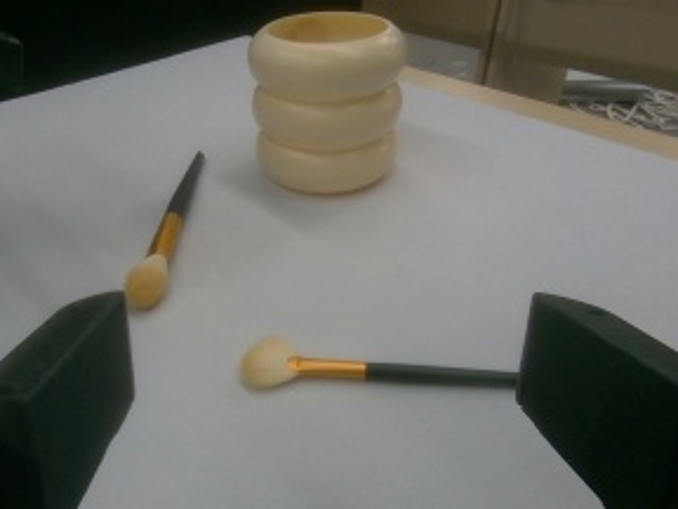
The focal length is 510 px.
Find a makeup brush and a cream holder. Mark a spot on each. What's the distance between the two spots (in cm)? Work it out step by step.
Makeup brush: pixel (147, 279), depth ≈ 27.3 cm
Cream holder: pixel (328, 55), depth ≈ 29.8 cm
Gap in the image plane ≈ 16.4 cm
Depth gap = 29.8 - 27.3 = 2.5 cm
Straight-line distance = sqrt(gap in the image plane^2 + depth gap^2) = sqrt(16.4^2 + 2.5^2) = 16.6 cm
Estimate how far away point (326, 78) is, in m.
0.30
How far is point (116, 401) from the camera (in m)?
0.09
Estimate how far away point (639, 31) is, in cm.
129.3
